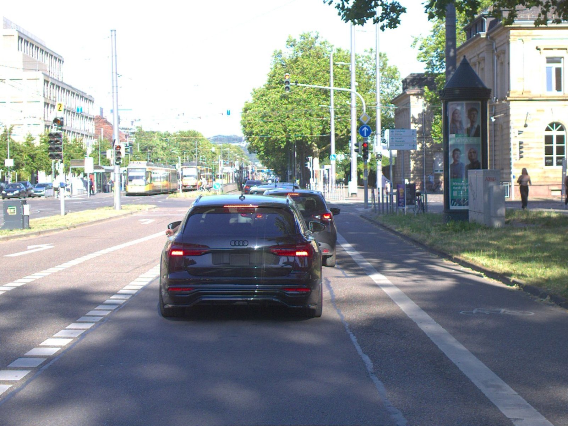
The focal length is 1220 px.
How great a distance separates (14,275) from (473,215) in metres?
21.3

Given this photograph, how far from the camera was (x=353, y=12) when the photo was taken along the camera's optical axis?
31.5 m

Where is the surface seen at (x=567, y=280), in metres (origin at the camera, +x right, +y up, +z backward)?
(4.09, -0.97, -17.50)

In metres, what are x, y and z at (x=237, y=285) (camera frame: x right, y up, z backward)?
(-0.51, -0.79, -13.23)

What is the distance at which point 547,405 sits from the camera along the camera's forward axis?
341 inches

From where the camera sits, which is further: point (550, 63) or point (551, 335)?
point (550, 63)

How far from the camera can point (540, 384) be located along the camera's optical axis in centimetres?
946

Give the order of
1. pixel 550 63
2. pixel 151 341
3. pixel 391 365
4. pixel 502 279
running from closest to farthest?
pixel 391 365, pixel 151 341, pixel 502 279, pixel 550 63

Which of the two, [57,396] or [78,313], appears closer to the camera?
[57,396]

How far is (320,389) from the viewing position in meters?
9.23

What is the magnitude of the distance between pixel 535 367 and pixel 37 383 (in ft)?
13.6

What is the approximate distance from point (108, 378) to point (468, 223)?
25.9m

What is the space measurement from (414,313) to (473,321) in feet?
3.52

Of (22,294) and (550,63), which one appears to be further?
(550,63)

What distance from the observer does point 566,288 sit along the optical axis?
54.4ft

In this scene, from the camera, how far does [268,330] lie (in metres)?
13.0

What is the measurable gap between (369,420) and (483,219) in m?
27.8

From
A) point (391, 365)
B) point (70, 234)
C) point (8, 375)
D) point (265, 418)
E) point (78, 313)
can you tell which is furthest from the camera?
point (70, 234)

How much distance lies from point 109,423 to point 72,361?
9.04ft

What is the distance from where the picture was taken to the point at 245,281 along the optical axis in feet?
43.3

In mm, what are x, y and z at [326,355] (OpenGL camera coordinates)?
(385, -1276, -10927)

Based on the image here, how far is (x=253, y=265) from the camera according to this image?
13233 millimetres

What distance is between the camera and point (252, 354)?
36.5 ft
